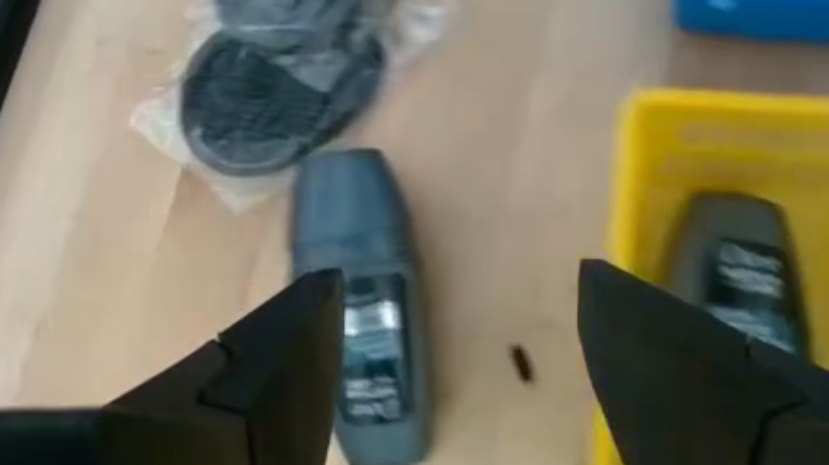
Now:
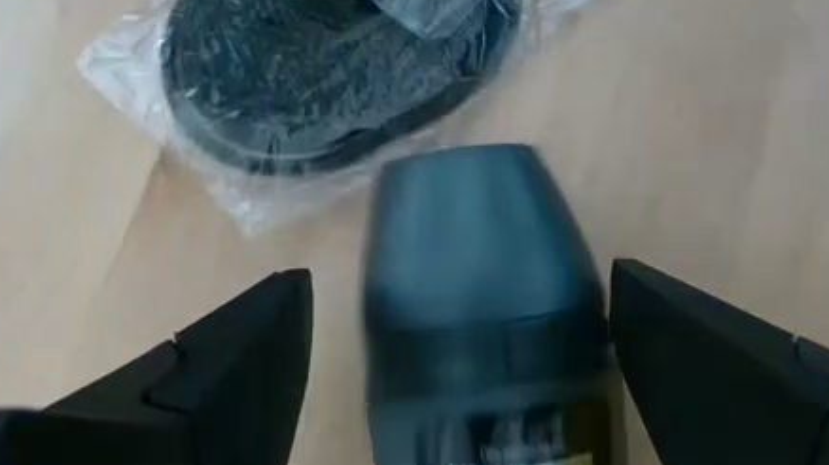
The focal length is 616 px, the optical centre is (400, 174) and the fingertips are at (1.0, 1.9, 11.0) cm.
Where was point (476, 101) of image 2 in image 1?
[359, 124]
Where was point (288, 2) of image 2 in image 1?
[247, 73]
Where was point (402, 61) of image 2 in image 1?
[314, 104]
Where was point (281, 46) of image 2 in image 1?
[246, 100]
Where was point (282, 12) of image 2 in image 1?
[244, 79]
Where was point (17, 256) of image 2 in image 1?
[106, 242]
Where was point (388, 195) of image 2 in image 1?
[301, 182]
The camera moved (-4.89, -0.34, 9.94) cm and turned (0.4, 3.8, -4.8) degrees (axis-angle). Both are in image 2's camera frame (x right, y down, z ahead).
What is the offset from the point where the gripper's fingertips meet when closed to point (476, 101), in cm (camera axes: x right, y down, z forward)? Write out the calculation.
Same point in image 1: (359, 124)
Lens distortion: small
Corrected for the turn = (359, 124) rotated by (-0.4, -3.8, 4.8) degrees = (322, 123)
Parallax in x = 322 − 476 = -154 px
Pixels from centre = 322 − 400 = -78 px
Depth = (focal length × move right − pixels from centre × move ahead) / parallax = (616 × (-4.89) − (-78) × 9.94) / (-154) = (-3012.24 − (-775.32)) / (-154) = -2236.92 / (-154) = 14.5 cm
Right of the camera = (x − centre x) × depth / focal length = (476 − 400) × 14.5 / 616 = 1.8 cm
Down from the camera = (y − centre y) × depth / focal length = (101 − 174) × 14.5 / 616 = -1.7 cm
From the fingertips = (right, down, depth) − fingertips = (1.8, -1.7, 14.5) − (1.0, 1.9, 11.0) = (0.8, -3.6, 3.5) cm
Between the fingers? no
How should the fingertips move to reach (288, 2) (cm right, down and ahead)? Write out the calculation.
Same point in image 1: (247, 73)
Lens distortion: small
Corrected for the turn = (247, 73) rotated by (-0.4, -3.8, 4.8) degrees = (212, 61)
Parallax in x = 212 − 288 = -76 px
Pixels from centre = 212 − 400 = -188 px
Depth = (focal length × move right − pixels from centre × move ahead) / parallax = (616 × (-4.89) − (-188) × 9.94) / (-76) = (-3012.24 − (-1868.72)) / (-76) = -1143.52 / (-76) = 15.0 cm
Right of the camera = (x − centre x) × depth / focal length = (288 − 400) × 15.0 / 616 = -2.7 cm
Down from the camera = (y − centre y) × depth / focal length = (2 − 174) × 15.0 / 616 = -4.2 cm
From the fingertips = (right, down, depth) − fingertips = (-2.7, -4.2, 15.0) − (1.0, 1.9, 11.0) = (-3.7, -6.1, 4.0) cm
Between the fingers? no
